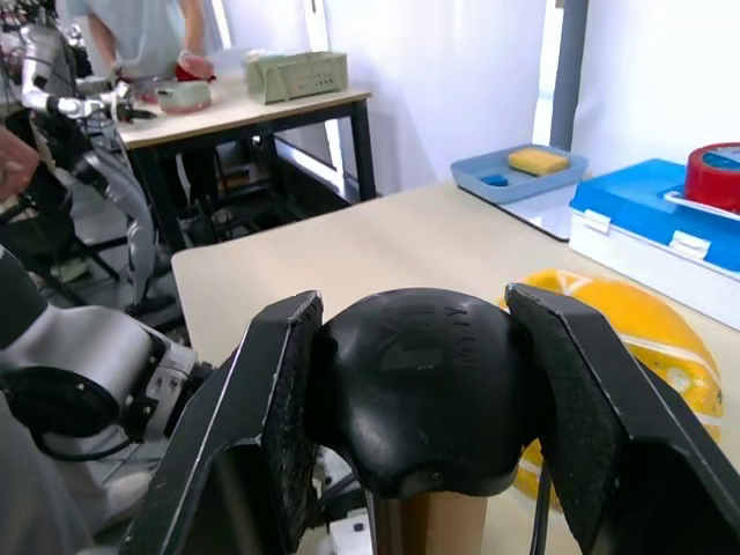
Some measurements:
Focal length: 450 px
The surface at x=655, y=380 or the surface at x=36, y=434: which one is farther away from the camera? The surface at x=36, y=434
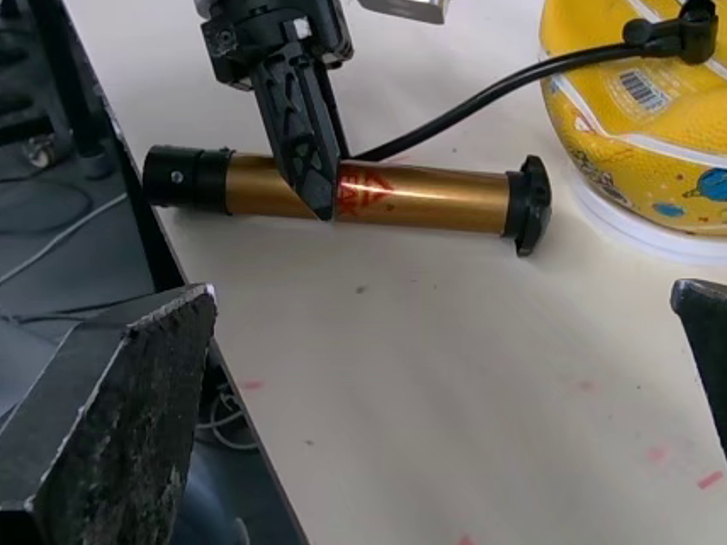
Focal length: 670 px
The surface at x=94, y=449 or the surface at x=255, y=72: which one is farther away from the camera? The surface at x=255, y=72
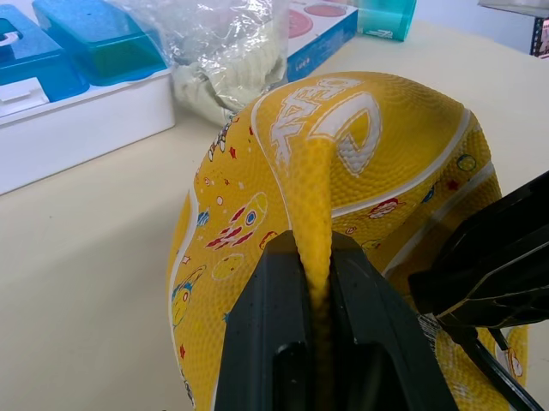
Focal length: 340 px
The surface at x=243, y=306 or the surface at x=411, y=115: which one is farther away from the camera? The surface at x=411, y=115
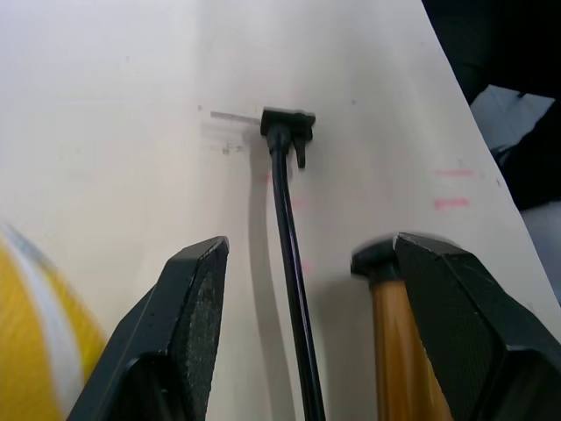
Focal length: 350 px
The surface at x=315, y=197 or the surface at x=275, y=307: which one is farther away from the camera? The surface at x=315, y=197
